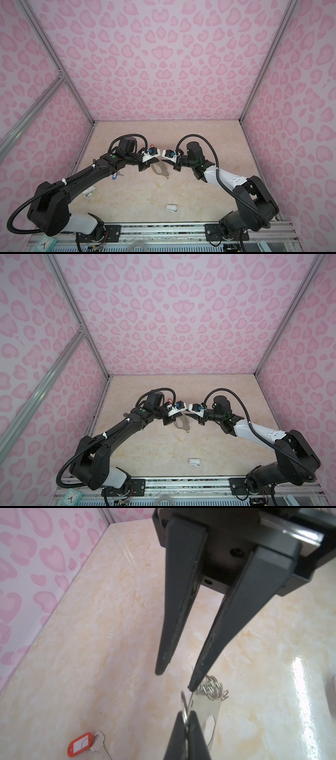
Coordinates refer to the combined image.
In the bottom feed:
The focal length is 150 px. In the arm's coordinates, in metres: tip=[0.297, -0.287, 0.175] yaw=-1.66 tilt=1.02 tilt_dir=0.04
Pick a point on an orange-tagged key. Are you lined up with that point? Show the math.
Orange-tagged key: at (86, 744)
Spot straight below the gripper: (207, 726)
Error right in the picture ≈ -0.199 m
Error up in the picture ≈ -0.022 m
Picture right, in the arm's axes = (cos(yaw), sin(yaw)) = (cos(-1.66), sin(-1.66)) = (-0.089, -0.996)
Picture up, in the arm's axes = (-sin(yaw), cos(yaw)) = (0.996, -0.089)
Move = error right × picture right + error up × picture up = -0.199 × (-0.089, -0.996) + (-0.022) × (0.996, -0.089) = (-0.004, 0.200) m
New position = tip + move = (0.297, -0.287) + (-0.004, 0.200) = (0.293, -0.087) m
Length of the move = √((-0.004)² + 0.200²) = 0.200 m
Lined up (within 0.02 m)? 0.200 ≥ 0.02, so no
